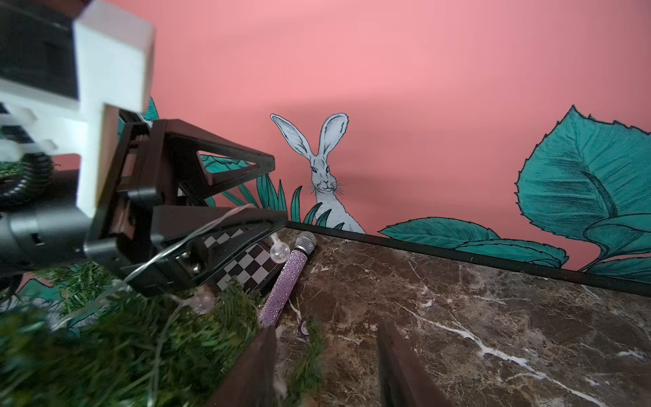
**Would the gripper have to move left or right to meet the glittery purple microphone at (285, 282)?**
left

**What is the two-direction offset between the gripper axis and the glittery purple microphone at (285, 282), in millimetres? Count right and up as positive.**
[-83, -262]

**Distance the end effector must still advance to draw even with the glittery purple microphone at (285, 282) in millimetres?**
310

